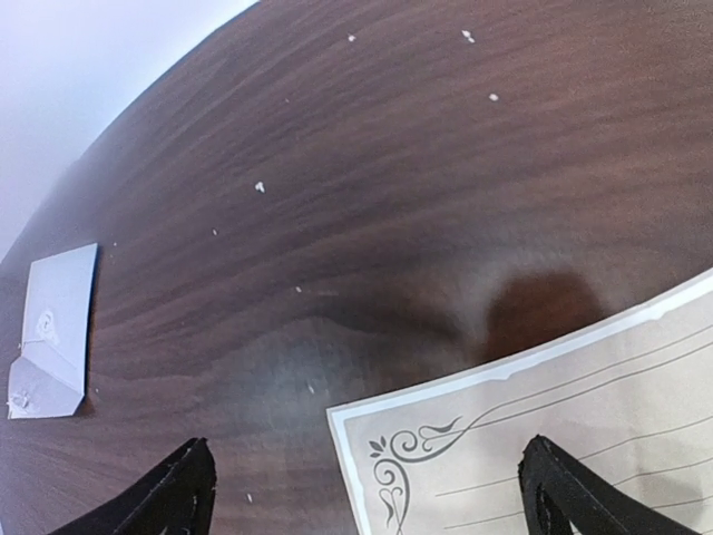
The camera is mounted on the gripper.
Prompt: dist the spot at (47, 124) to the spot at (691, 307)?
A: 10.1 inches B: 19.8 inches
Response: B

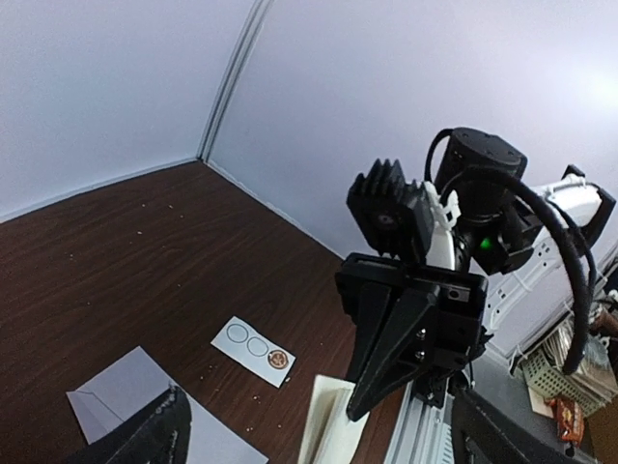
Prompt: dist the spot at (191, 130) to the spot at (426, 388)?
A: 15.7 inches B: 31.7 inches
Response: B

